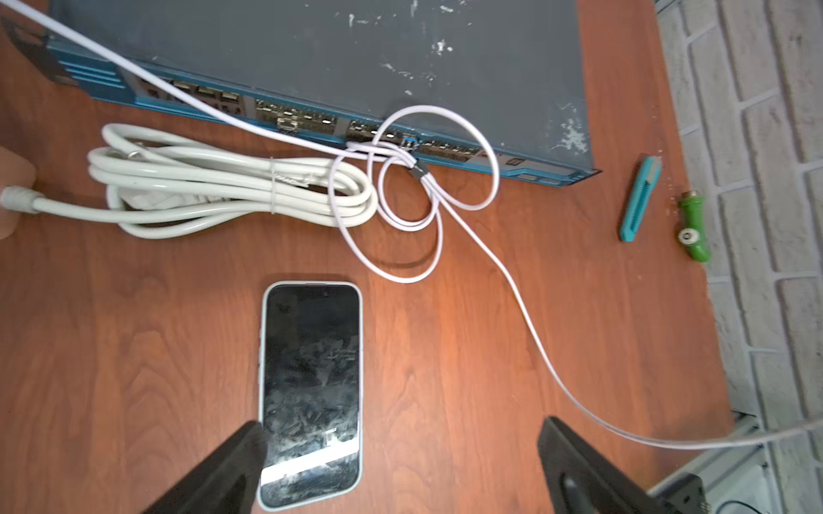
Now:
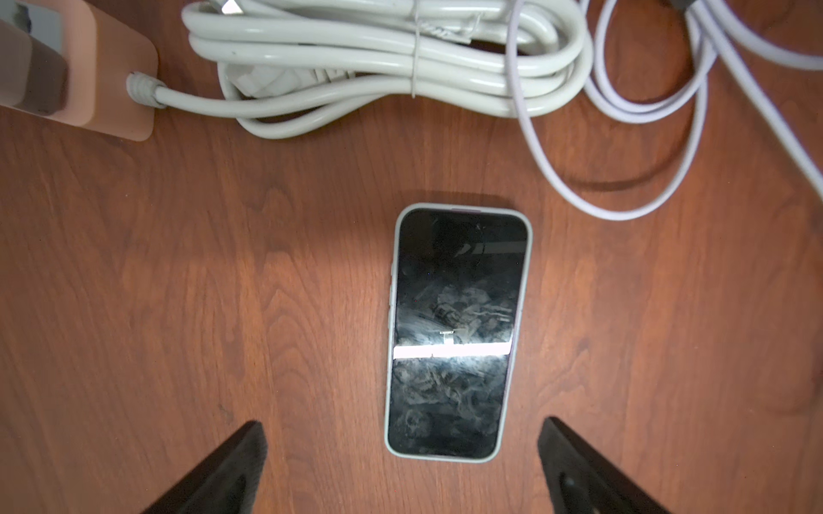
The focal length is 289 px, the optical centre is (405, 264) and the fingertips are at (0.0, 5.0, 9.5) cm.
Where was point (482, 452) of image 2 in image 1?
[349, 481]
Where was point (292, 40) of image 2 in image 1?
[182, 178]
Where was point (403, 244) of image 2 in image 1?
[270, 312]
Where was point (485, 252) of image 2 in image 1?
[332, 312]
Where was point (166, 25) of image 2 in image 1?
[52, 153]
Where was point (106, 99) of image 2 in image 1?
out of view
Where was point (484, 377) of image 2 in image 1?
[342, 409]
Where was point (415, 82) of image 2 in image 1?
[273, 206]
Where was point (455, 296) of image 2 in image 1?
[313, 346]
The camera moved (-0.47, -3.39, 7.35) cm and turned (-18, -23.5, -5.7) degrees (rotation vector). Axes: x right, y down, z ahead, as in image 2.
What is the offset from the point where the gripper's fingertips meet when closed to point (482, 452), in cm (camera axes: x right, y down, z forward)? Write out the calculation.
Same point in image 1: (349, 481)
Lens distortion: small
Corrected for the turn = (349, 481) rotated by (18, 23.5, 5.7) degrees = (455, 362)
Disparity in y = 362 − 452 = -90 px
Pixels from centre = 362 − 264 = 98 px
Depth = (focal length × move down − pixels from centre × move ahead) / disparity = (289 × (-3.39) − 98 × 7.35) / (-90) = (-979.71 − 720.3) / (-90) = -1700.01 / (-90) = 18.9 cm
Right of the camera ≈ 5.1 cm
Down from the camera ≈ 11.5 cm
Offset = (right, down, depth) − fingertips = (5.1, 11.5, 18.9) − (0.0, 5.0, 9.5) = (5.1, 6.5, 9.4) cm
Is that point where the fingertips would close? no
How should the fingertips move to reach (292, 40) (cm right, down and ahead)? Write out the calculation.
Same point in image 1: (182, 178)
Lens distortion: small, but non-square pixels can throw off triangulation
Depth ≈ 11.4 cm
Right of the camera ≈ -4.4 cm
Down from the camera ≈ -8.3 cm
Offset = (right, down, depth) − fingertips = (-4.4, -8.3, 11.4) − (0.0, 5.0, 9.5) = (-4.4, -13.3, 1.9) cm
Is that point where the fingertips would close? no
